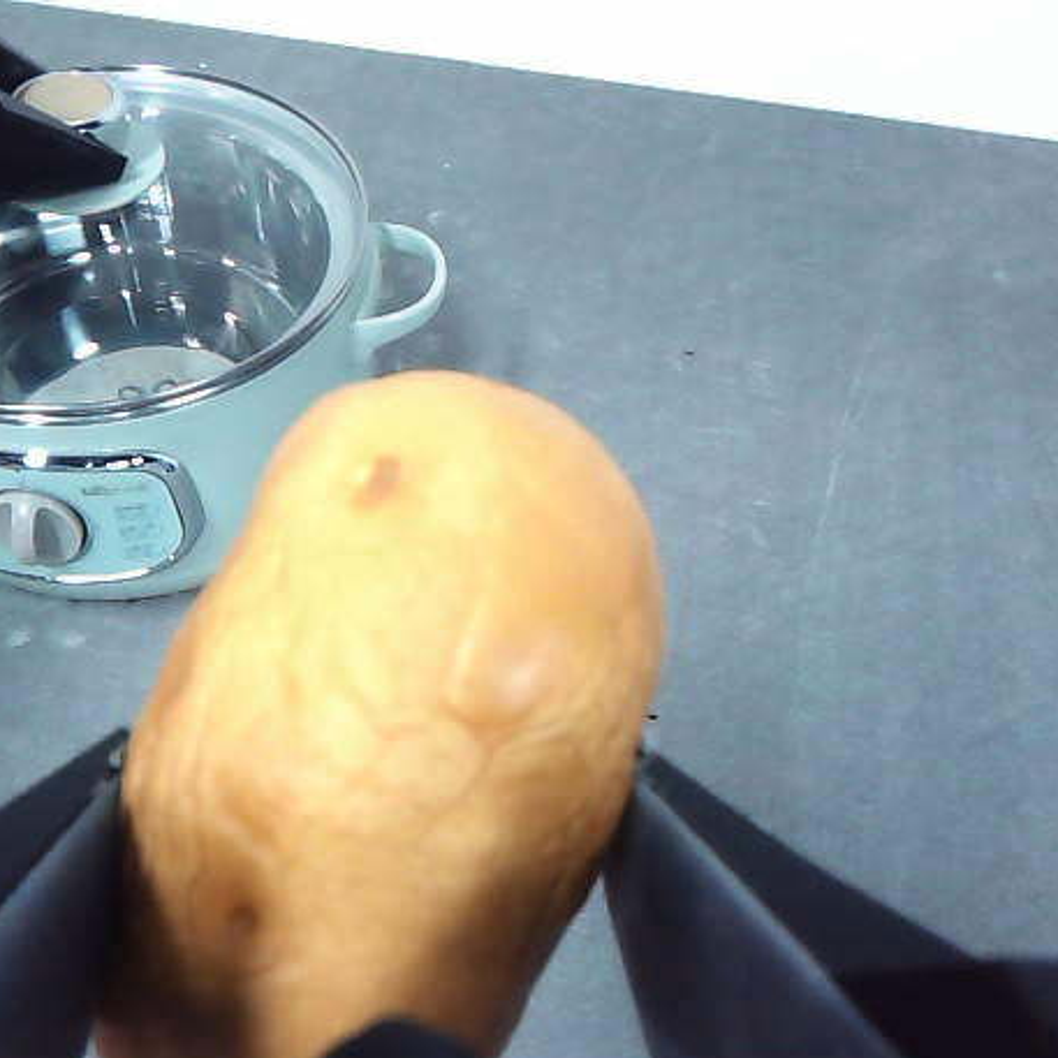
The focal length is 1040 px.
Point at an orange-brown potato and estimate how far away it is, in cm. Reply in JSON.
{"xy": [380, 753], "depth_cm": 9.0}
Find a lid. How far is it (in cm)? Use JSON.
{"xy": [128, 299], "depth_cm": 55.4}
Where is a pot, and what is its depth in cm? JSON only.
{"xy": [77, 371], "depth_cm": 56.0}
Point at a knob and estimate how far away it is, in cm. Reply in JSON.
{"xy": [31, 522], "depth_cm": 40.6}
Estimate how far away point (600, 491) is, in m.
0.106
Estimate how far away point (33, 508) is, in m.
0.403
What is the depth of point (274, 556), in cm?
10.0
